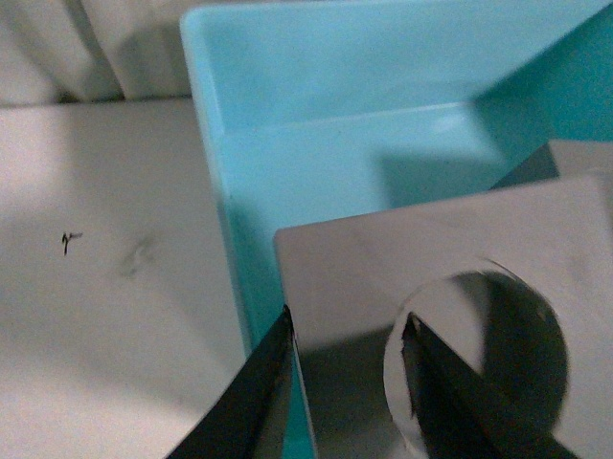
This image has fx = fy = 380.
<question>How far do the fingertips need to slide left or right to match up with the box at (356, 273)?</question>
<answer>4 mm right to line up with the box at (356, 273).</answer>
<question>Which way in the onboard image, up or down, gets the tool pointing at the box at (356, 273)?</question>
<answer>Head up to aim at the box at (356, 273).</answer>
